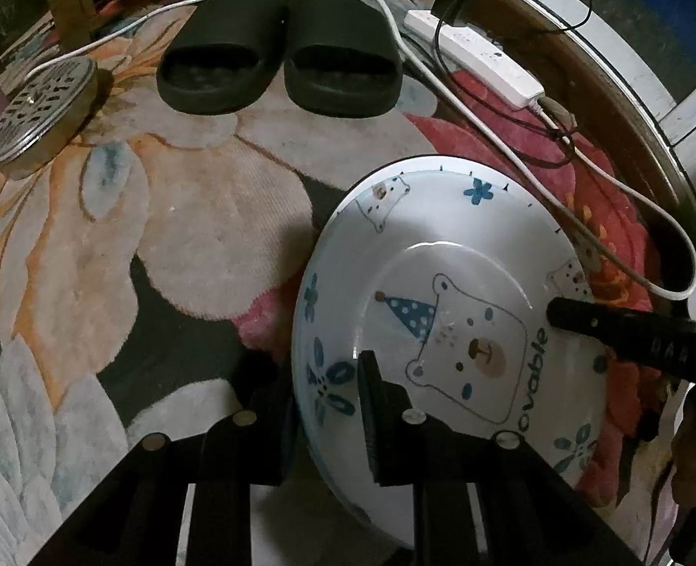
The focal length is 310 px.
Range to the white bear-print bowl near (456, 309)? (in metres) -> 0.150 m.
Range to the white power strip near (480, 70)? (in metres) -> 0.258 m.
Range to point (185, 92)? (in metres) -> 0.163 m.
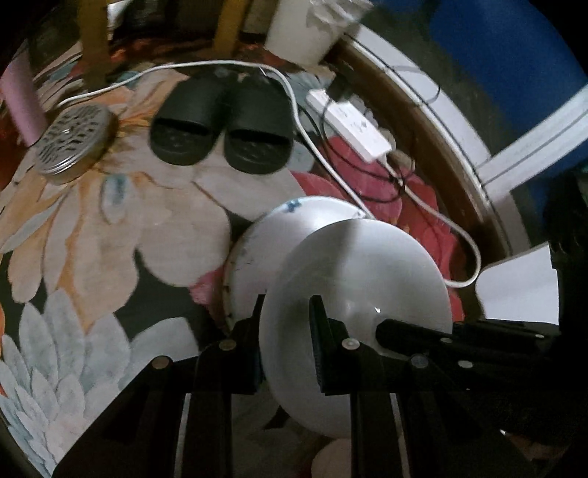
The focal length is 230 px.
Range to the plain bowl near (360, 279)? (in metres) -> 0.133 m.
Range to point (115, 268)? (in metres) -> 0.185 m.
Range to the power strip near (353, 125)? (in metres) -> 0.364 m.
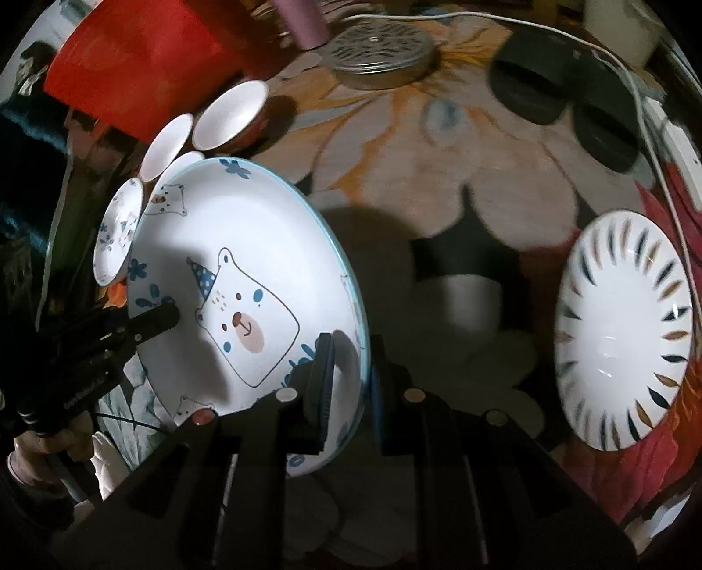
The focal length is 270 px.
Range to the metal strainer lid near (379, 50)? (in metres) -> 0.223 m.
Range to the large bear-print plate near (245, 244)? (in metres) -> 0.142 m.
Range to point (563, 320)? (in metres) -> 0.143 m.
